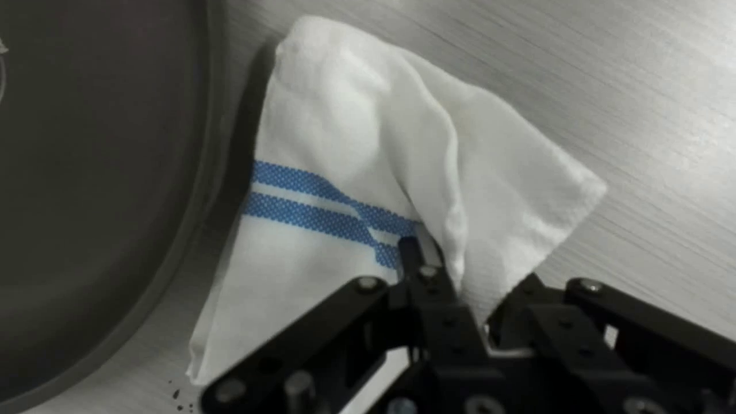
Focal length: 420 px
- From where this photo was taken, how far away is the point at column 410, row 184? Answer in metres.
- The point at column 410, row 184 sits about 0.15 m away.
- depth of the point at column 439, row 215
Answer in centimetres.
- Its depth is about 15 cm.
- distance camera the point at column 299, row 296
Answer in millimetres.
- About 172 mm.
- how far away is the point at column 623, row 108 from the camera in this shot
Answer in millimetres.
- About 183 mm.
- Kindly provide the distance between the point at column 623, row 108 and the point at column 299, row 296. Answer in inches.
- I'd say 6 in.
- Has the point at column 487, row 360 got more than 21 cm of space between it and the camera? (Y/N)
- N
